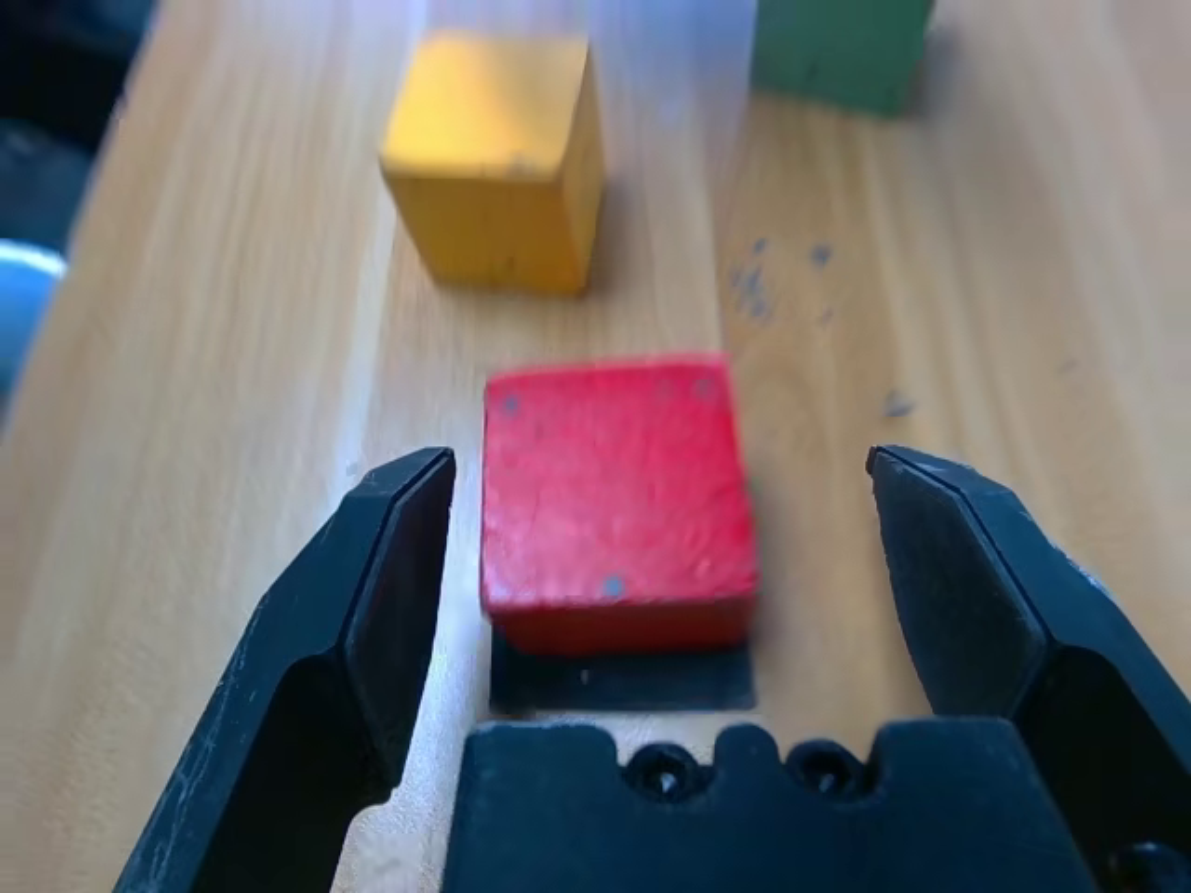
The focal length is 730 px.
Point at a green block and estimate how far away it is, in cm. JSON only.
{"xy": [849, 54], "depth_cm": 17.1}
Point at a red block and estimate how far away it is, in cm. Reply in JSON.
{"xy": [618, 540], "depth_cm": 10.4}
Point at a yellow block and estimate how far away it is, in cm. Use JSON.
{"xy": [490, 153], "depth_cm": 13.8}
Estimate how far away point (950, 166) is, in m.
0.18
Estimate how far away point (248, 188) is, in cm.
19.9
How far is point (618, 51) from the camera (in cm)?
20.9
